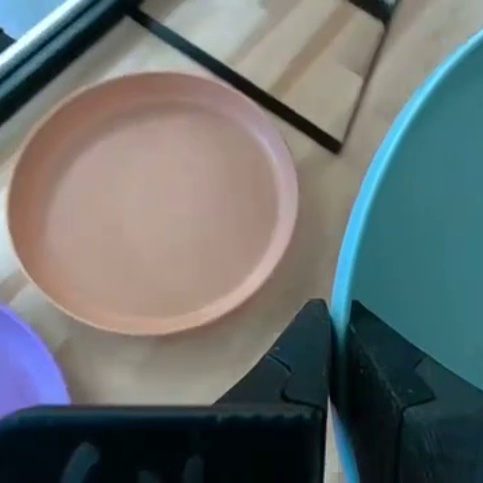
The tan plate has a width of 187 millimeters.
